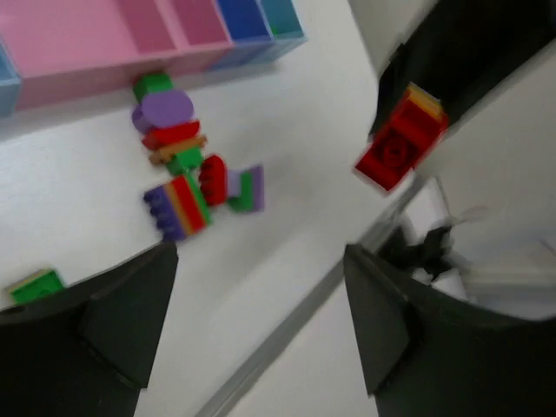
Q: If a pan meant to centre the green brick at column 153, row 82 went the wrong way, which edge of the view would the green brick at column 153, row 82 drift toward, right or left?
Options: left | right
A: left
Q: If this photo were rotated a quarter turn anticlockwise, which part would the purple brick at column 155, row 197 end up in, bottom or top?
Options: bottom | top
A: bottom
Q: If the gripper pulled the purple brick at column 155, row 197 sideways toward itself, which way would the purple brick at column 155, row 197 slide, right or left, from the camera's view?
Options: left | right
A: right
